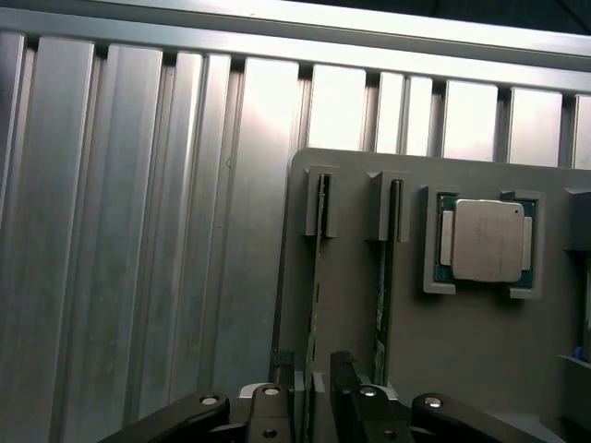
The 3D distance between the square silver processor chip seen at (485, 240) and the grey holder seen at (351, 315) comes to 8 cm.
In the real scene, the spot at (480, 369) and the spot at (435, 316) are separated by 4 cm, point to point.
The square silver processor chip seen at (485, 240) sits 19 cm from the camera.
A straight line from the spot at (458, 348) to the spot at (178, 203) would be 18 cm long.
